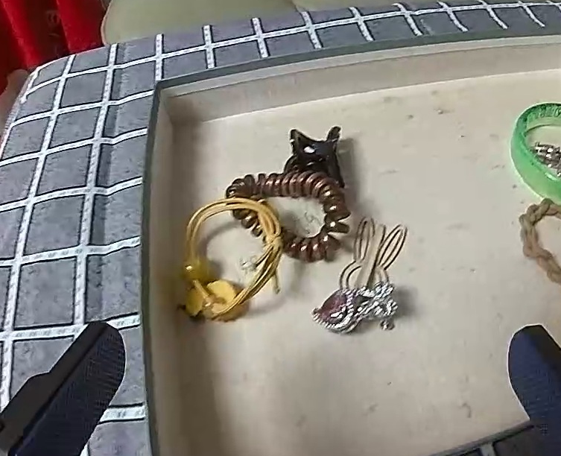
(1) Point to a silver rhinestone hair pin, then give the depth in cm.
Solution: <362, 293>, 17.8 cm
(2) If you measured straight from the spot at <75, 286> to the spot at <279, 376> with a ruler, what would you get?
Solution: 10.8 cm
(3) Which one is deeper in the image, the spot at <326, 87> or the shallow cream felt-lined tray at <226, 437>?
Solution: The spot at <326, 87>
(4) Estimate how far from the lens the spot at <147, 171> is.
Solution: 20.1 cm
